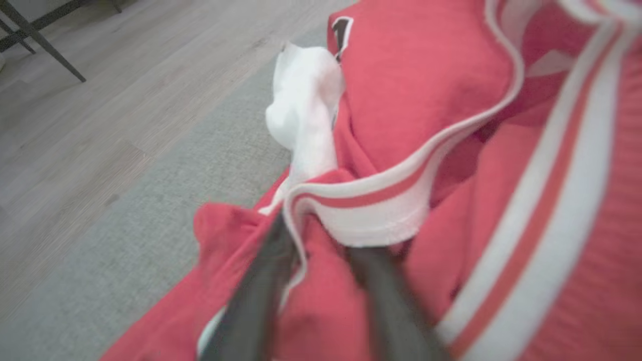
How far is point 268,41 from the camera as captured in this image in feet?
2.904

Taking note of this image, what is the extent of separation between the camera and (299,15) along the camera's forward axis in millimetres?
961
